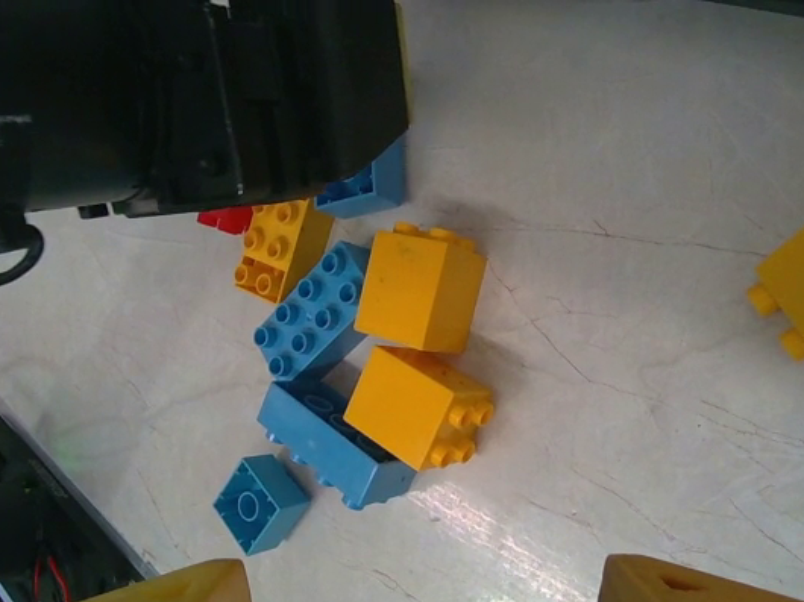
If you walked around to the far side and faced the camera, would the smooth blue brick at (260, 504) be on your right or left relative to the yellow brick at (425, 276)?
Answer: right
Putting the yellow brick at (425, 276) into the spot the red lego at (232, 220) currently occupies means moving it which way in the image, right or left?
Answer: left
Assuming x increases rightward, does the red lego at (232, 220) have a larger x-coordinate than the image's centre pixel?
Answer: no
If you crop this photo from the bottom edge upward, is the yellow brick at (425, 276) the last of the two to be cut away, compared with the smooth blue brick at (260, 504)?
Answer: yes
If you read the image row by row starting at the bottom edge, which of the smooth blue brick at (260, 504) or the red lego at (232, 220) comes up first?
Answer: the smooth blue brick
